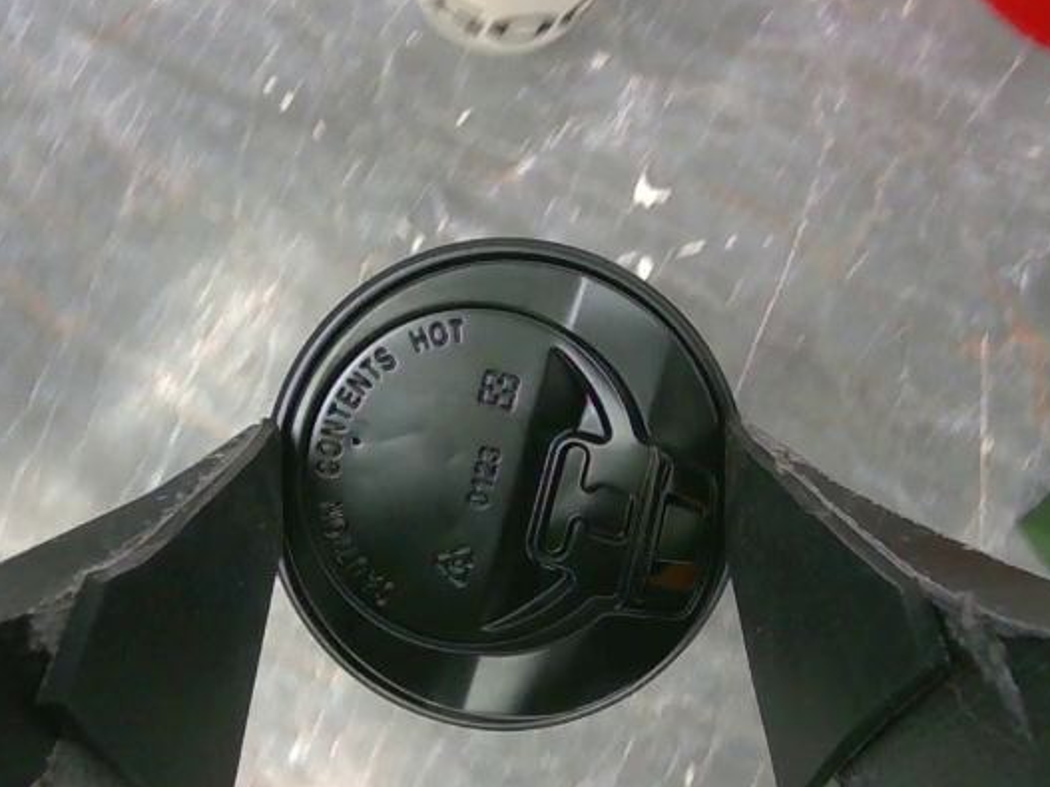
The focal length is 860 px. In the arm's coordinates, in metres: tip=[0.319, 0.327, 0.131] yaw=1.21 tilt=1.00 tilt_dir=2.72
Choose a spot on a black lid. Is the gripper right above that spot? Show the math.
Black lid: at (503, 403)
Spot straight below the gripper: (504, 442)
Error right in the image: about -0.001 m
Error up in the image: about 0.007 m
Image right, in the arm's axes = (cos(yaw), sin(yaw)) = (cos(1.21), sin(1.21)) = (0.353, 0.936)
Image up, in the arm's axes = (-sin(yaw), cos(yaw)) = (-0.936, 0.353)
Move = error right * image right + error up * image up = -0.001 * (0.353, 0.936) + 0.007 * (-0.936, 0.353) = (-0.007, 0.002) m
New position = tip + move = (0.319, 0.327) + (-0.007, 0.002) = (0.312, 0.329) m
Length of the move = sqrt((-0.007)^2 + 0.002^2) = 0.007 m
Lined up (within 0.02 m)? 0.007 < 0.02, so yes
